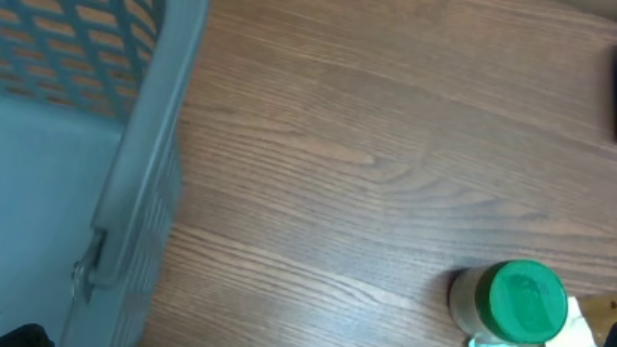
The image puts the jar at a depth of three hundred seventy-six millimetres.
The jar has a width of sixty-one millimetres.
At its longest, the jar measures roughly ninety-seven millimetres.
